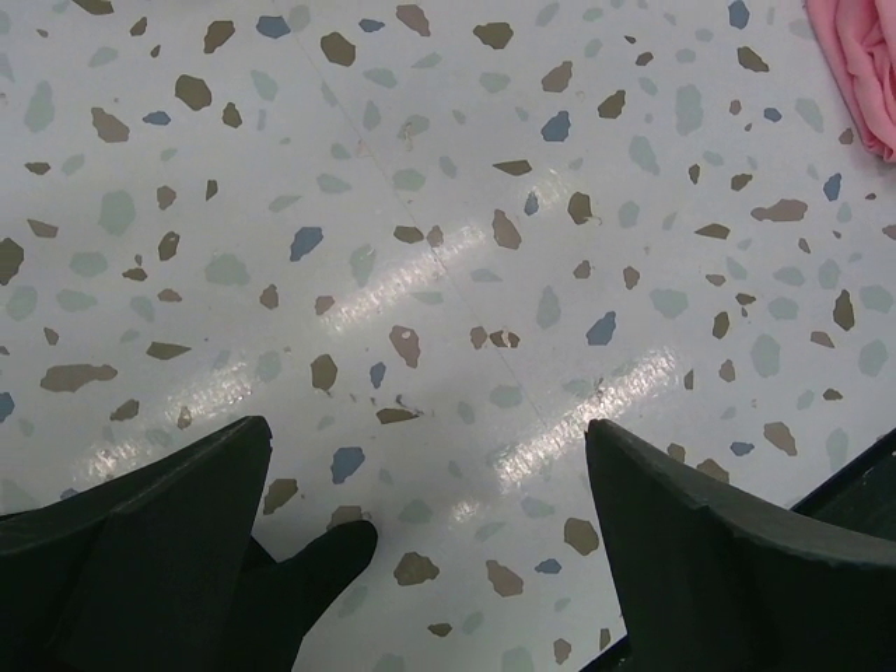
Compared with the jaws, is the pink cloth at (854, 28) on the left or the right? Pretty sure it's right.
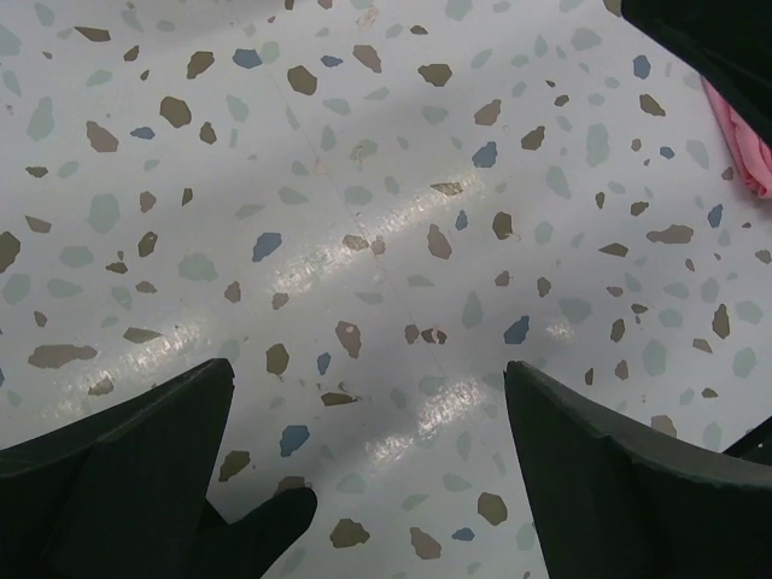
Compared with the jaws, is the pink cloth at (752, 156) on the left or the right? Pretty sure it's right.
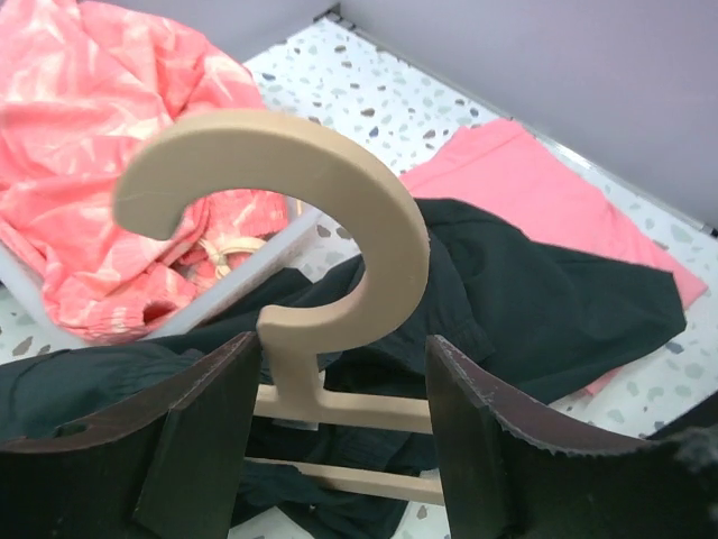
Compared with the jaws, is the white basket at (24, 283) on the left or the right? Pretty sure it's left.
